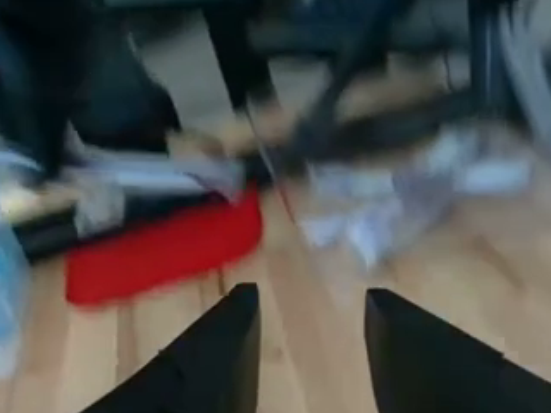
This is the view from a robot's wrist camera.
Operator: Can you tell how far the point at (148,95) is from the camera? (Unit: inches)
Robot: 19.9 in
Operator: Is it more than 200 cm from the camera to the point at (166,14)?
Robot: No
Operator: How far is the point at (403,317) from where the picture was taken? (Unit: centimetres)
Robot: 9.1 cm
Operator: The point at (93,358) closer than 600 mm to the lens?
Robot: Yes
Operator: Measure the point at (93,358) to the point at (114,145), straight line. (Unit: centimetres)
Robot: 18.8 cm
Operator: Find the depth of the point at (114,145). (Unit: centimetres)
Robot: 50.2 cm
